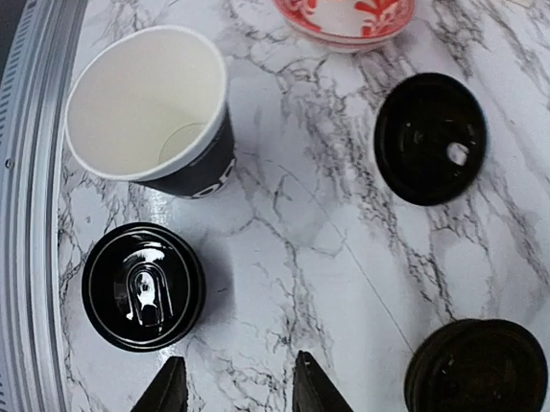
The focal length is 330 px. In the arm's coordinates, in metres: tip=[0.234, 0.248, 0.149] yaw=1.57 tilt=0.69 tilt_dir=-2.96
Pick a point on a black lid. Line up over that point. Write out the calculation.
Black lid: pixel (430, 134)
Where the gripper would land: (265, 318)
Offset right in the image ≈ 0.123 m
Offset up in the image ≈ 0.121 m
Image right, in the arm's axes = (cos(yaw), sin(yaw)) = (cos(1.57), sin(1.57)) = (0.001, 1.000)
Image up, in the arm's axes = (-sin(yaw), cos(yaw)) = (-1.000, 0.001)
Move = offset right × image right + offset up × image up = 0.123 × (0.001, 1.000) + 0.121 × (-1.000, 0.001) = (-0.121, 0.123) m
Target = tip + move = (0.234, 0.248) + (-0.121, 0.123) = (0.113, 0.371) m
Length of the move = √((-0.121)² + 0.123²) = 0.173 m
Lined up before the move (within 0.02 m)? 0.173 ≥ 0.02, so no
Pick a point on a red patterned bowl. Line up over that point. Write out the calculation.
Red patterned bowl: pixel (353, 11)
Where the gripper would land: (265, 318)
Offset right in the image ≈ 0.090 m
Offset up in the image ≈ 0.250 m
Image right, in the arm's axes = (cos(yaw), sin(yaw)) = (cos(1.57), sin(1.57)) = (0.001, 1.000)
Image up, in the arm's axes = (-sin(yaw), cos(yaw)) = (-1.000, 0.001)
Move = offset right × image right + offset up × image up = 0.090 × (0.001, 1.000) + 0.250 × (-1.000, 0.001) = (-0.250, 0.090) m
Target = tip + move = (0.234, 0.248) + (-0.250, 0.090) = (-0.016, 0.338) m
Length of the move = √((-0.250)² + 0.090²) = 0.266 m
Lined up before the move (within 0.02 m)? 0.266 ≥ 0.02, so no
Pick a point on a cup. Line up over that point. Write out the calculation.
Cup: pixel (131, 99)
Where the gripper would land: (265, 318)
Offset right in the image ≈ -0.067 m
Offset up in the image ≈ 0.128 m
Image right, in the arm's axes = (cos(yaw), sin(yaw)) = (cos(1.57), sin(1.57)) = (0.001, 1.000)
Image up, in the arm's axes = (-sin(yaw), cos(yaw)) = (-1.000, 0.001)
Move = offset right × image right + offset up × image up = -0.067 × (0.001, 1.000) + 0.128 × (-1.000, 0.001) = (-0.128, -0.067) m
Target = tip + move = (0.234, 0.248) + (-0.128, -0.067) = (0.106, 0.181) m
Length of the move = √((-0.128)² + (-0.067)²) = 0.144 m
Lined up before the move (within 0.02 m)? 0.144 ≥ 0.02, so no
